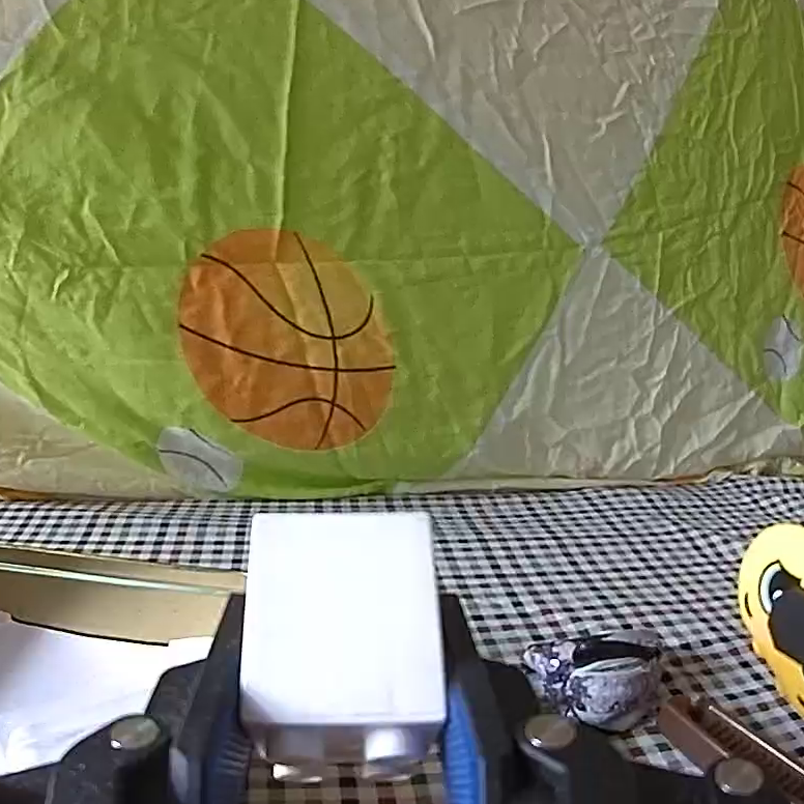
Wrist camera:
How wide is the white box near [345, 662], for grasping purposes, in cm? Roughly 3.1 centimeters.
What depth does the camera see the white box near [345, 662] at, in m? Roughly 0.094 meters.
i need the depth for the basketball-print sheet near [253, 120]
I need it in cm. Roughly 38.5 centimeters.
